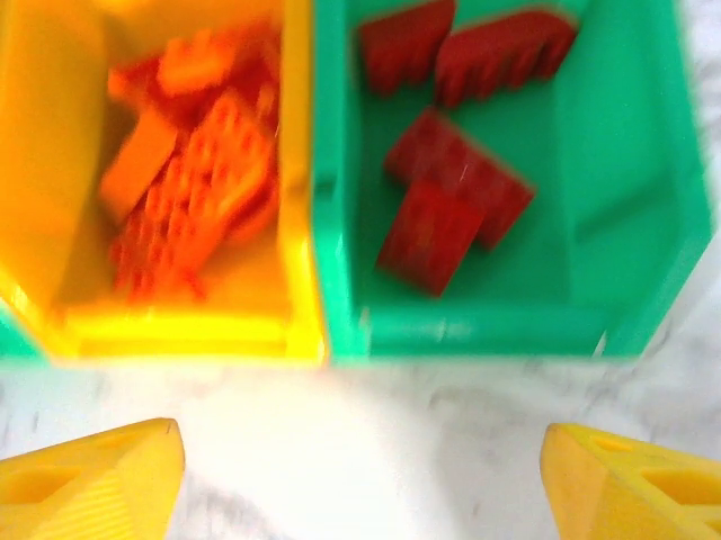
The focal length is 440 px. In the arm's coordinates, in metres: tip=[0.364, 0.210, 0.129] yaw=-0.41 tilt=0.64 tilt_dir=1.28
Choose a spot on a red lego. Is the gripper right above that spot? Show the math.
Red lego: at (401, 42)
Spot straight below the gripper: (385, 401)
Gap right in the image ≈ 0.010 m
Gap up in the image ≈ 0.157 m
Image right, in the arm's axes = (cos(yaw), sin(yaw)) = (cos(-0.41), sin(-0.41)) = (0.917, -0.399)
Image up, in the arm's axes = (-sin(yaw), cos(yaw)) = (0.399, 0.917)
Move = gap right * image right + gap up * image up = 0.010 * (0.917, -0.399) + 0.157 * (0.399, 0.917) = (0.072, 0.140) m
Target = tip + move = (0.364, 0.210) + (0.072, 0.140) = (0.436, 0.350) m
Distance to move = sqrt(0.072^2 + 0.140^2) = 0.157 m
Lined up (within 0.02 m)? 0.157 >= 0.02, so no
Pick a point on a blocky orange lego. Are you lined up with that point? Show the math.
Blocky orange lego: at (149, 149)
Spot straight below the gripper: (385, 401)
Gap right in the image ≈ -0.096 m
Gap up in the image ≈ 0.105 m
Image right, in the arm's axes = (cos(yaw), sin(yaw)) = (cos(-0.41), sin(-0.41)) = (0.917, -0.399)
Image up, in the arm's axes = (-sin(yaw), cos(yaw)) = (0.399, 0.917)
Move = gap right * image right + gap up * image up = -0.096 * (0.917, -0.399) + 0.105 * (0.399, 0.917) = (-0.046, 0.135) m
Target = tip + move = (0.364, 0.210) + (-0.046, 0.135) = (0.318, 0.345) m
Distance to move = sqrt((-0.046)^2 + 0.135^2) = 0.143 m
Lined up (within 0.02 m)? 0.143 >= 0.02, so no
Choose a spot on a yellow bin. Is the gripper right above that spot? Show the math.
Yellow bin: at (61, 126)
Spot straight below the gripper: (385, 401)
Gap right in the image ≈ -0.131 m
Gap up in the image ≈ 0.113 m
Image right, in the arm's axes = (cos(yaw), sin(yaw)) = (cos(-0.41), sin(-0.41)) = (0.917, -0.399)
Image up, in the arm's axes = (-sin(yaw), cos(yaw)) = (0.399, 0.917)
Move = gap right * image right + gap up * image up = -0.131 * (0.917, -0.399) + 0.113 * (0.399, 0.917) = (-0.075, 0.156) m
Target = tip + move = (0.364, 0.210) + (-0.075, 0.156) = (0.289, 0.366) m
Distance to move = sqrt((-0.075)^2 + 0.156^2) = 0.173 m
Lined up (within 0.02 m)? 0.173 >= 0.02, so no
